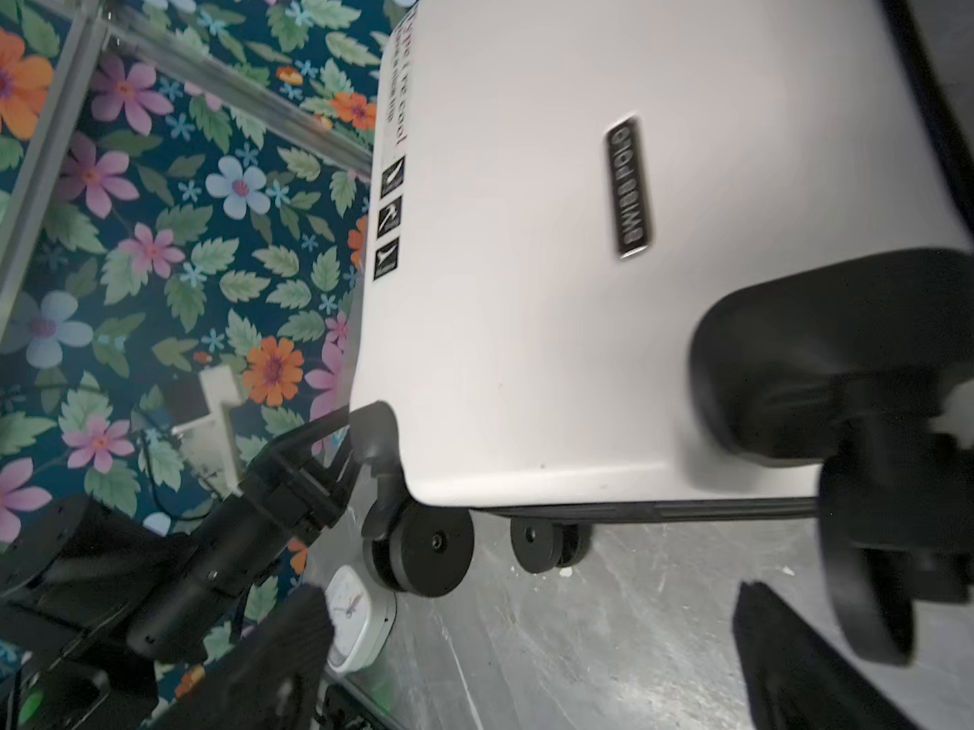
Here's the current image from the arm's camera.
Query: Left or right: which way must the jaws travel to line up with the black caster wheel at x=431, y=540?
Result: left
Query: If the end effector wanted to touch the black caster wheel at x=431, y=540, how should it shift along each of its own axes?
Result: 5.4 centimetres left, then 13.9 centimetres down, then 13.9 centimetres forward
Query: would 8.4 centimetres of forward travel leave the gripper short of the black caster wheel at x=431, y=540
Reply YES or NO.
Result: YES
